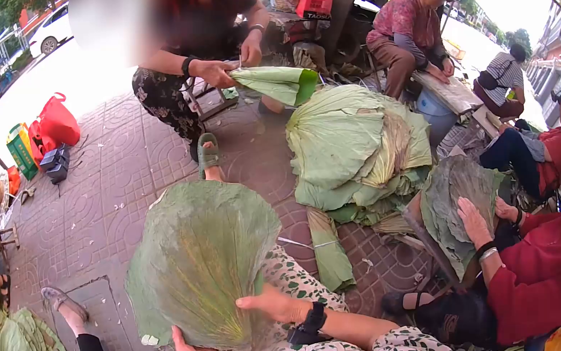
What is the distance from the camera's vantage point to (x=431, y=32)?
3.093 feet

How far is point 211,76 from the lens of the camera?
601 mm

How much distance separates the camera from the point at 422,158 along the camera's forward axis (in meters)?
0.774

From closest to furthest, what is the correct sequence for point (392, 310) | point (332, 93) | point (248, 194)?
1. point (248, 194)
2. point (392, 310)
3. point (332, 93)

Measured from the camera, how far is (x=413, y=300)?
2.035ft

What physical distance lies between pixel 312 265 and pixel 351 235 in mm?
199

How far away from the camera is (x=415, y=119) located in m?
0.847

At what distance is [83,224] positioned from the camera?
75.3cm

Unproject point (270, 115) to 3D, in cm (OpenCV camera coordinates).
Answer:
(-5.3, -33.7, 121.0)

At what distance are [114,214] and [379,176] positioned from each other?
1.125 m

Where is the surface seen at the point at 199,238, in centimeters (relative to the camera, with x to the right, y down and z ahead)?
(-15.6, 12.2, 39.6)

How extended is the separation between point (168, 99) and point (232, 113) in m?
0.524

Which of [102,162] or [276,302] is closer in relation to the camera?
[276,302]

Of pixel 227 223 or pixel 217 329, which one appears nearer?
pixel 217 329

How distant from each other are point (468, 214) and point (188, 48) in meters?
1.199

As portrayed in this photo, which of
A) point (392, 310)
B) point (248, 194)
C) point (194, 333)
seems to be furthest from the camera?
point (392, 310)

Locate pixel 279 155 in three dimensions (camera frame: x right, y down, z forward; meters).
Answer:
(-0.006, -0.093, 1.039)

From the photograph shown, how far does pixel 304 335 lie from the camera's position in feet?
1.120

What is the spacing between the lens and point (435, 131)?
110.7 cm

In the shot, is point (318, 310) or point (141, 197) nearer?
point (318, 310)

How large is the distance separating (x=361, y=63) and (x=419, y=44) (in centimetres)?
54.7

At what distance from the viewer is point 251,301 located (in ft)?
1.161

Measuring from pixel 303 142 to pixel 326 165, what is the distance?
0.475 ft
